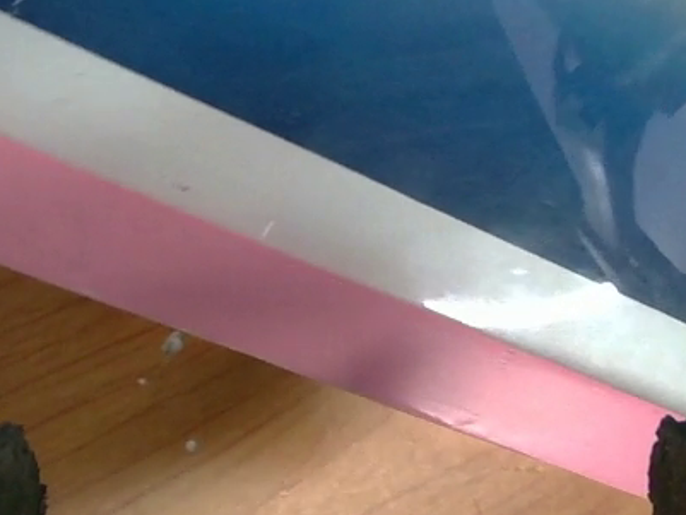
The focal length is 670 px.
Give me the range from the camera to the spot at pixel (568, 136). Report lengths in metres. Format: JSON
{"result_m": 0.159}
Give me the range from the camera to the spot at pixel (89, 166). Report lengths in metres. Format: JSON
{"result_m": 0.127}
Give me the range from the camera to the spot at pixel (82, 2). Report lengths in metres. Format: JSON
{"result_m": 0.128}
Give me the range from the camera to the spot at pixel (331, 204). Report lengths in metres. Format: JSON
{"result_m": 0.141}
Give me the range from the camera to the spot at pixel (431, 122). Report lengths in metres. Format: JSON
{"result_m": 0.149}
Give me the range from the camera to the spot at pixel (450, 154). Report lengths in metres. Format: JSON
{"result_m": 0.150}
